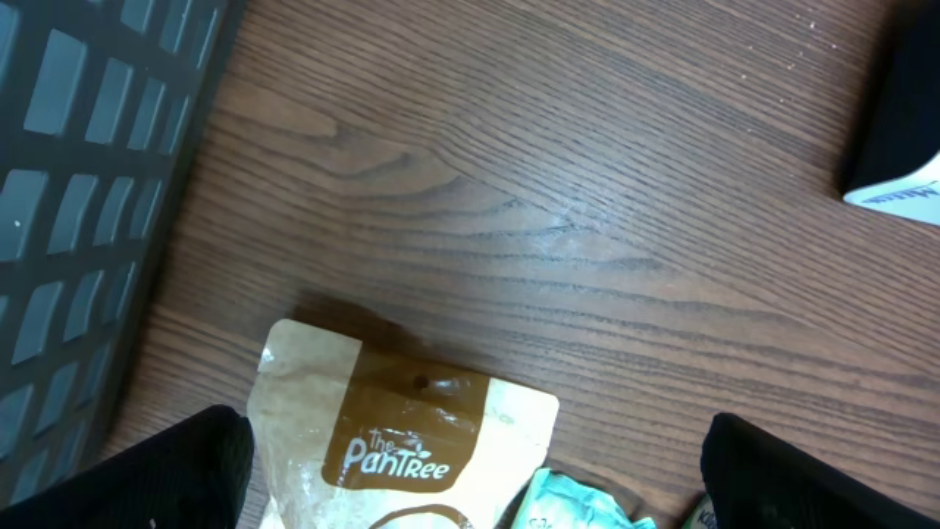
Can you tell me the distance from the gripper's fingers to the tan PanTree pouch (centimetres)? 14.3
